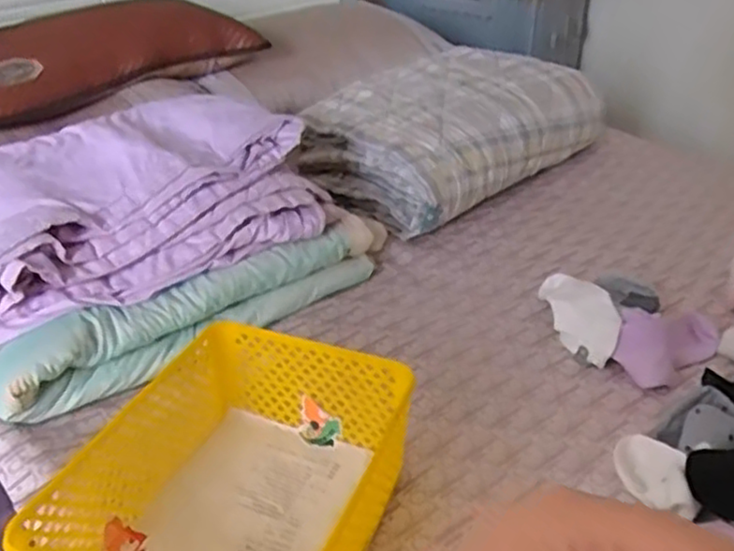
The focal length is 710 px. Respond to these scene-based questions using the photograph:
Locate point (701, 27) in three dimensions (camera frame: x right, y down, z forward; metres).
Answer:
(0.767, -0.568, 1.628)

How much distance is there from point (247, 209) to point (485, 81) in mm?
482

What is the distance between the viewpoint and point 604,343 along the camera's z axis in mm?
756

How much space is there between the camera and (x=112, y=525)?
1.889ft

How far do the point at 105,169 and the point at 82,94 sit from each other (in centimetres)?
23.8

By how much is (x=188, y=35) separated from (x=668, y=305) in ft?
2.63

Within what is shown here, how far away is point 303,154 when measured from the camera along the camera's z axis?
1140 millimetres

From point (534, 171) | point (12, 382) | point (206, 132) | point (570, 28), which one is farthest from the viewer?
point (570, 28)

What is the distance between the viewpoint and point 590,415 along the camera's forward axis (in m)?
0.71

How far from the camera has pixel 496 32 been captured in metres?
1.57

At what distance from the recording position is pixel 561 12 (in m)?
1.48

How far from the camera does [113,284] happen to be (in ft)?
2.59

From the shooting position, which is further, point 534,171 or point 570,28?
point 570,28

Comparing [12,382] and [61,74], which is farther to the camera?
[61,74]

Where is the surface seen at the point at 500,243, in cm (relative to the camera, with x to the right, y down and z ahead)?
(18.5, -4.5, 98.6)

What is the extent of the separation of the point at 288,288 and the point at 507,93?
48.1 cm

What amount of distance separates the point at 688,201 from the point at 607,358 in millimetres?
424

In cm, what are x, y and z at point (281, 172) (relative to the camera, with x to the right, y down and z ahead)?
(-10.6, -12.7, 88.0)

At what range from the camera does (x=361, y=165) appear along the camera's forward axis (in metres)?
1.05

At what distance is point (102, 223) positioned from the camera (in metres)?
0.82

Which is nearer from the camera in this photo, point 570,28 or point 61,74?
point 61,74

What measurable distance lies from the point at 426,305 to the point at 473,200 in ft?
0.69

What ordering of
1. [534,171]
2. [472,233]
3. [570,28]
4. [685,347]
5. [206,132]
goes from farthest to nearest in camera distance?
[570,28] > [534,171] > [472,233] > [206,132] > [685,347]
